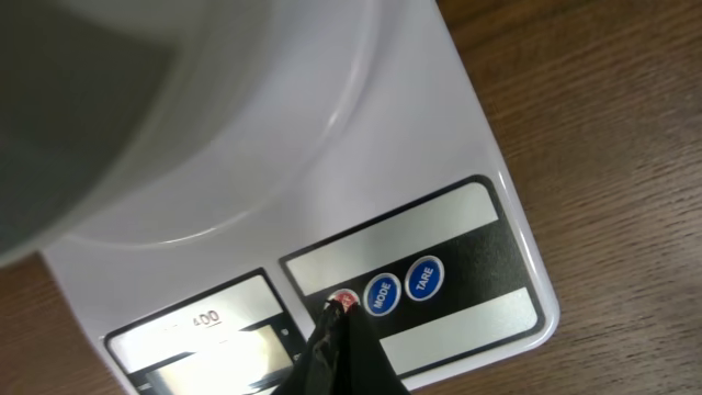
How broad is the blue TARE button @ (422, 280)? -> That'd be about 1.1 cm.
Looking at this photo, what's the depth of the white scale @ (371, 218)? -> It's roughly 10.7 cm from the lens.
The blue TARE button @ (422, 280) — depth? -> Estimated at 11.0 cm.
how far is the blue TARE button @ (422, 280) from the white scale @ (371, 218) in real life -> Close to 2.5 cm.
